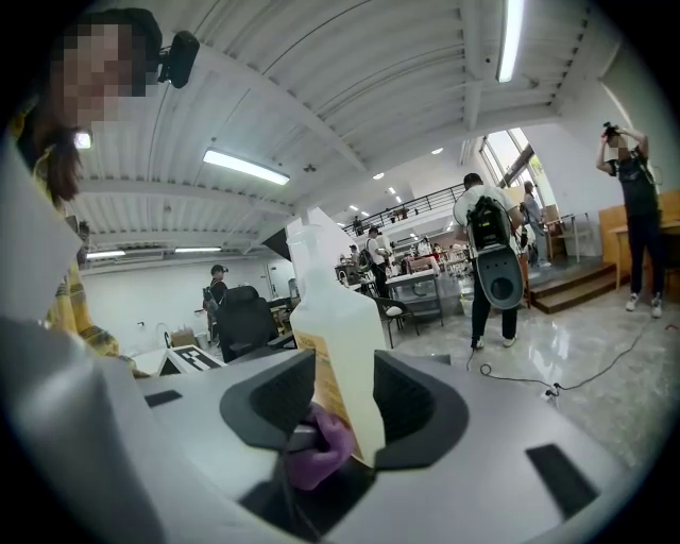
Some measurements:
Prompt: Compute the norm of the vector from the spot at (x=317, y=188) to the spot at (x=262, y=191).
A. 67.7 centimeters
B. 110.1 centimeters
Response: B

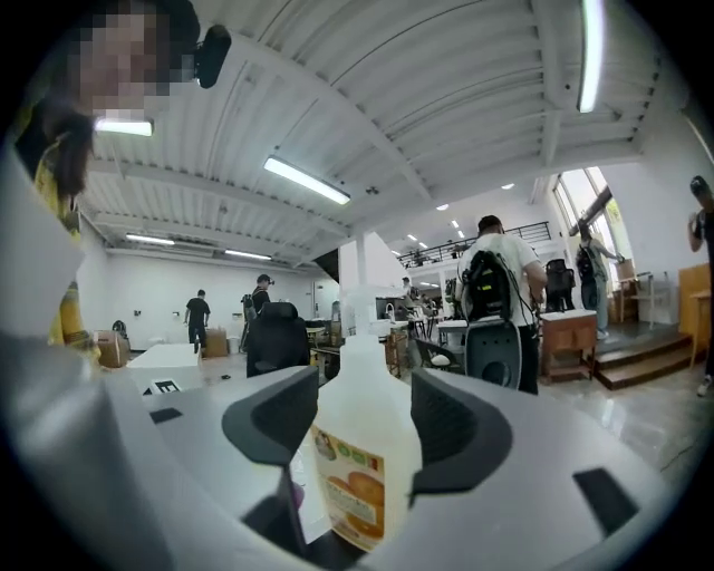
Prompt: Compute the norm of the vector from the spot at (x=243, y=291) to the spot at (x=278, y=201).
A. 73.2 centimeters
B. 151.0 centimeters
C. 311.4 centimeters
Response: C

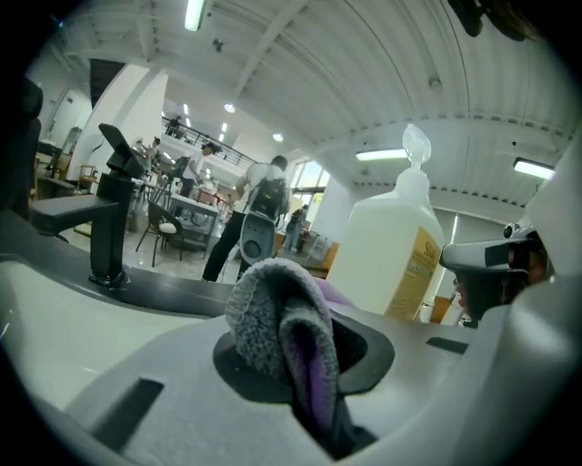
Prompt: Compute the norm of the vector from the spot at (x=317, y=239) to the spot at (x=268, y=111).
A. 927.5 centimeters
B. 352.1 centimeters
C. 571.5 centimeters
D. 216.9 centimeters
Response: B

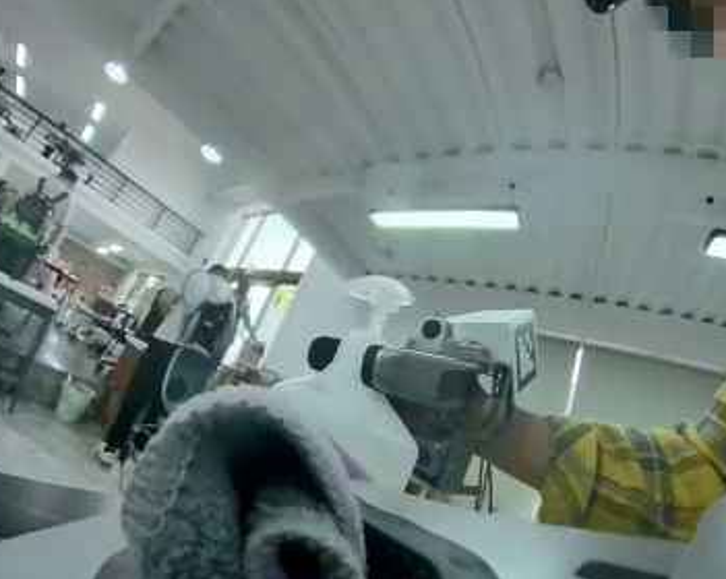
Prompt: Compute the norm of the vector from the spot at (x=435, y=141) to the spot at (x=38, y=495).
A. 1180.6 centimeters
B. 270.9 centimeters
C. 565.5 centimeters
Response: B

